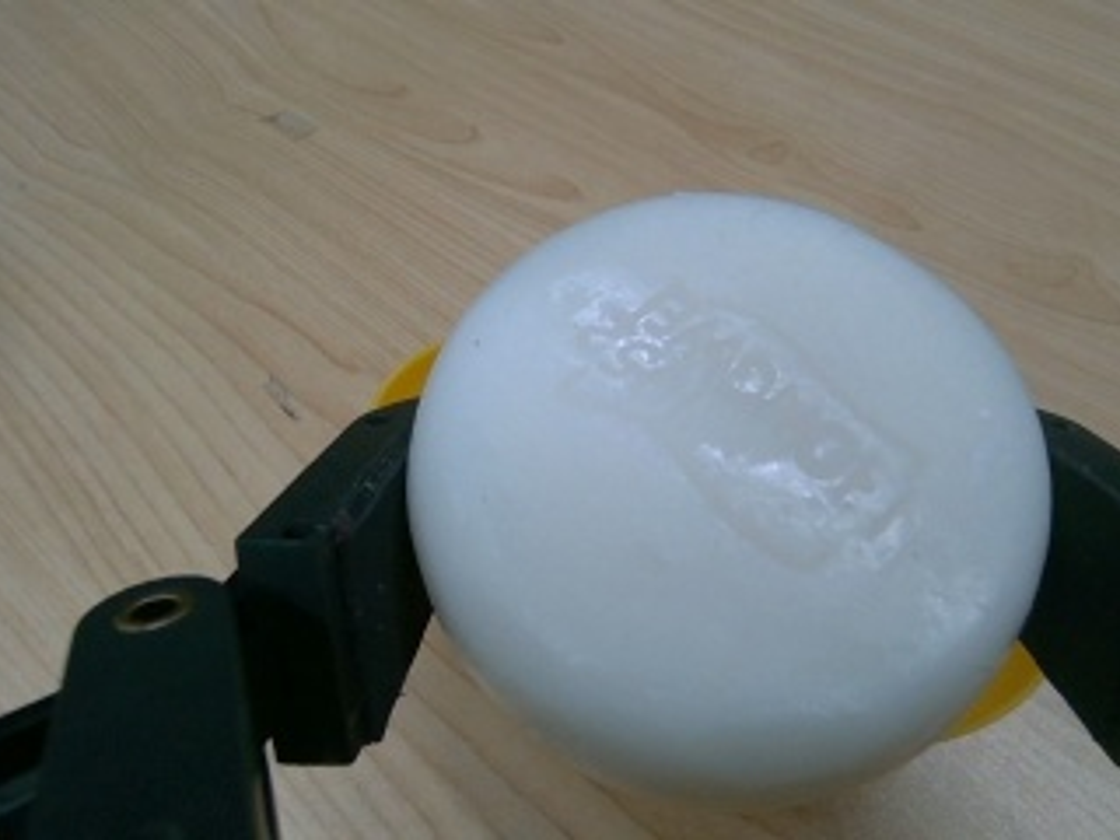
How wide do my fingers need to spread to hold the soap? (Unit: cm) Answer in JSON.
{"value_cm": 6.1}
From the camera, how far is the soap? (Unit: cm) Answer in JSON.
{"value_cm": 7.0}
